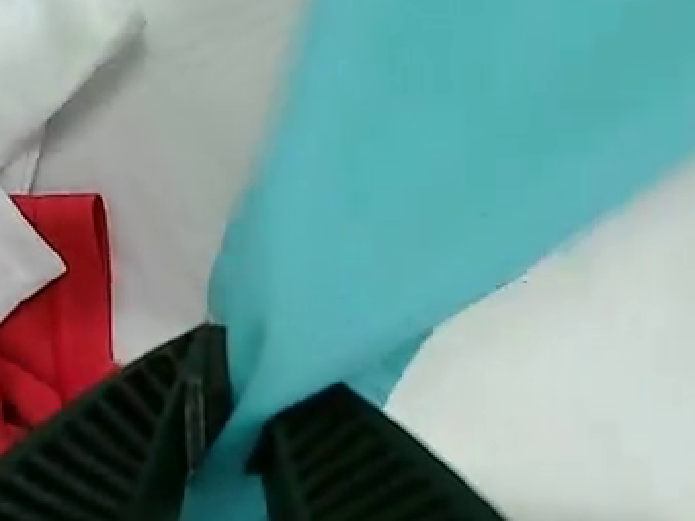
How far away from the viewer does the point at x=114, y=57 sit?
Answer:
Somewhere near 245 mm.
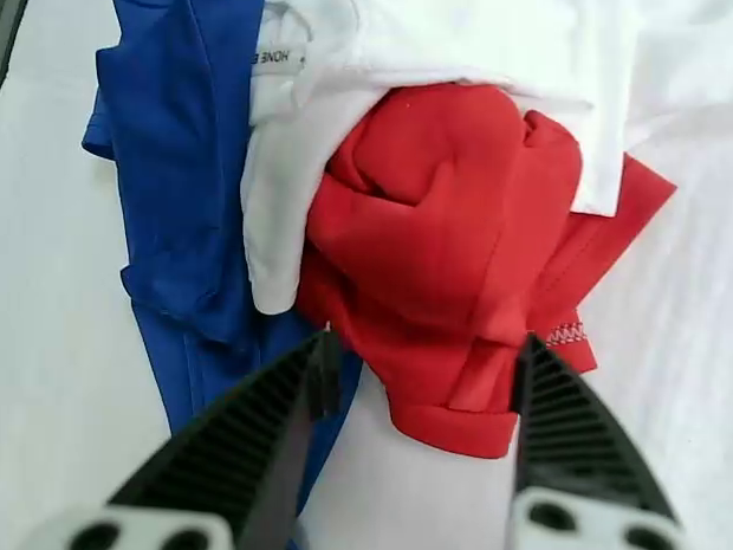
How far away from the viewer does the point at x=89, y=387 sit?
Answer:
Somewhere near 283 mm.
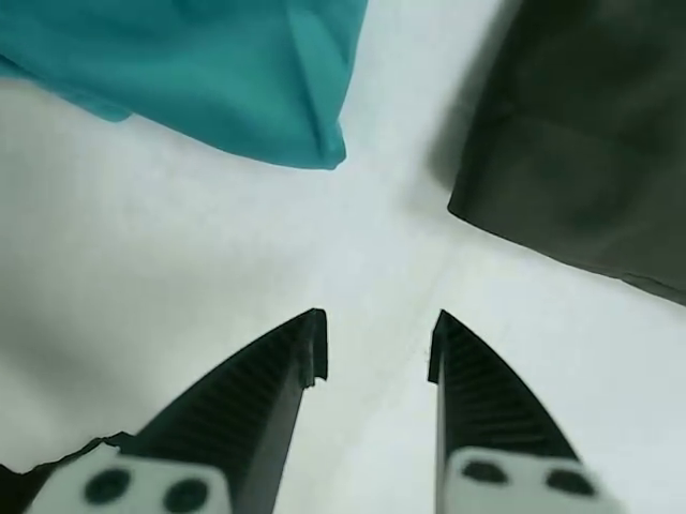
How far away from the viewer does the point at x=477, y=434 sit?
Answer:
Somewhere near 87 mm.
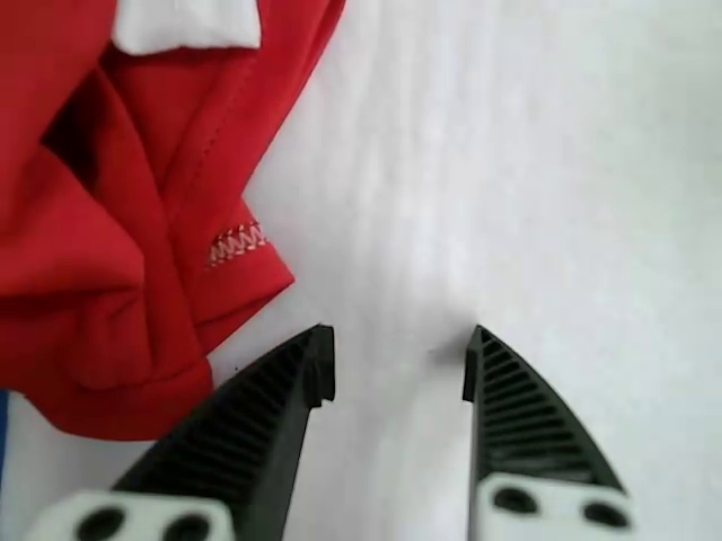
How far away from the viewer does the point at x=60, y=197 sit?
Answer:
Somewhere near 91 mm.
